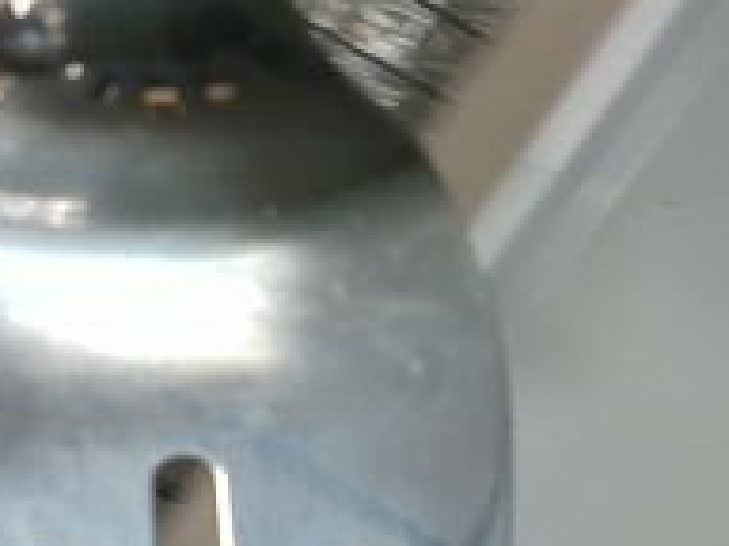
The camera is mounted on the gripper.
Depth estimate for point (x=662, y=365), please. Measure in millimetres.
185 millimetres.
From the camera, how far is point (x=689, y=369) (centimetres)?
18.6 centimetres.
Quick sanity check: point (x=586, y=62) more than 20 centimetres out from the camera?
No.
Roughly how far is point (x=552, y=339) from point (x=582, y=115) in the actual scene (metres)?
0.038 metres.
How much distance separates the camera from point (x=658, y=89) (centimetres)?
15.9 centimetres.
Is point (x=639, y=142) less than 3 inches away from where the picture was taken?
No.
